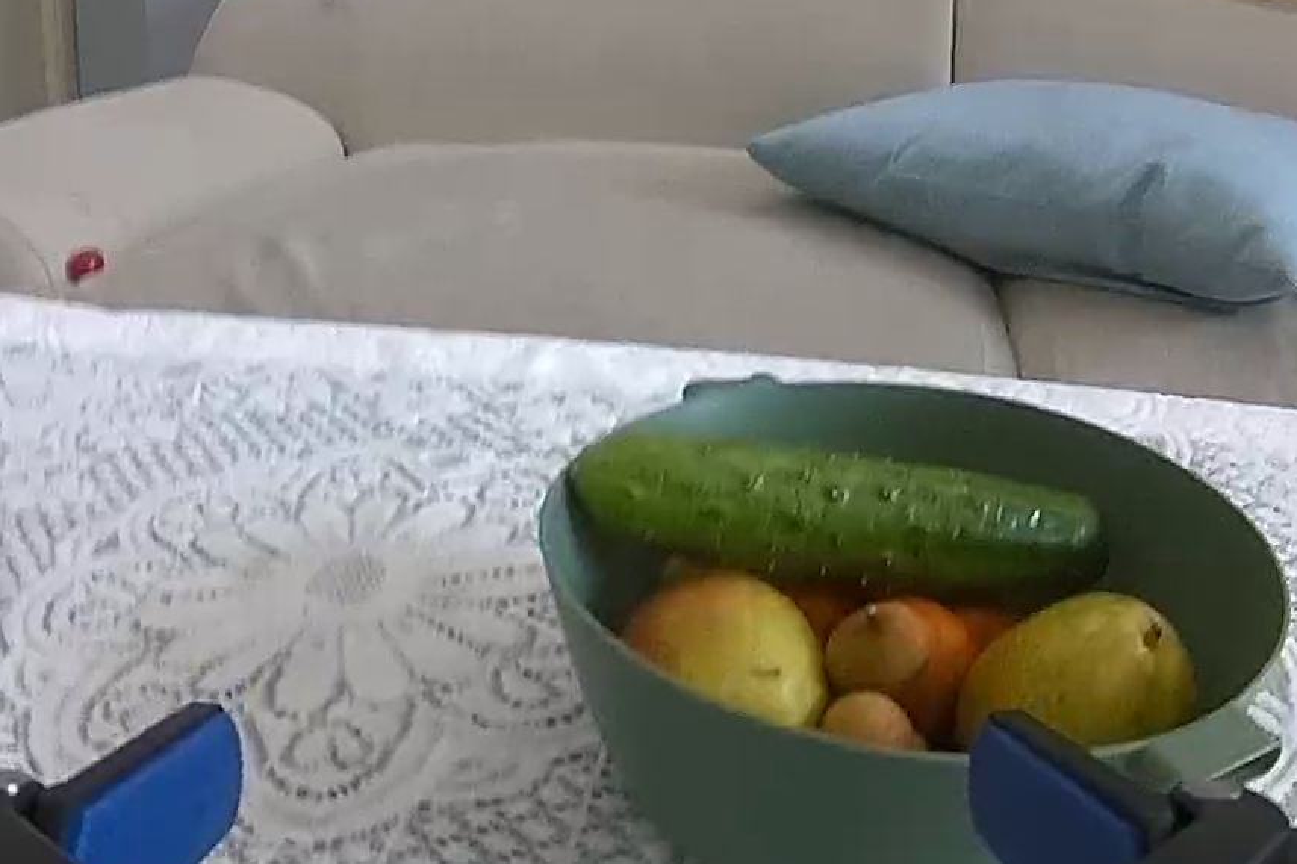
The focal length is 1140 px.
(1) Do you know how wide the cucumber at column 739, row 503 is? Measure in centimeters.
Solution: 3.6 centimeters or so.
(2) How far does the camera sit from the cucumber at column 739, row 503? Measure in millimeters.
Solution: Depth: 303 millimeters.
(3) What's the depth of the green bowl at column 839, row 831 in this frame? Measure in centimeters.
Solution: Roughly 21.4 centimeters.
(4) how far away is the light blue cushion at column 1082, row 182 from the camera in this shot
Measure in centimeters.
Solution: 72.9 centimeters, roughly.
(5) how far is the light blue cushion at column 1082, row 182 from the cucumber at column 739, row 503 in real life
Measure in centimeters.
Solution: I'd say 55.5 centimeters.
